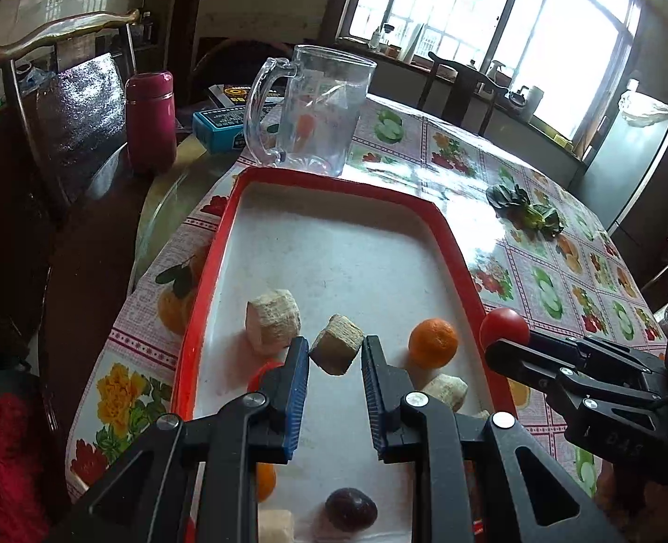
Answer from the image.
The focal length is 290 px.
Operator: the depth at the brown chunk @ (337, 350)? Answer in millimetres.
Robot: 118 mm
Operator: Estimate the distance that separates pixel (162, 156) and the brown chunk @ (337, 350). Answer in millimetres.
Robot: 348 mm
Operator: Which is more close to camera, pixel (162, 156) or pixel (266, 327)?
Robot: pixel (266, 327)
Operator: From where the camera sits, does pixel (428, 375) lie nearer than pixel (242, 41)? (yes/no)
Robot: yes
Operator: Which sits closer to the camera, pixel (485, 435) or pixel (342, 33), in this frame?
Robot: pixel (485, 435)
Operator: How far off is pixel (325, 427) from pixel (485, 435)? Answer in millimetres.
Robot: 111 mm
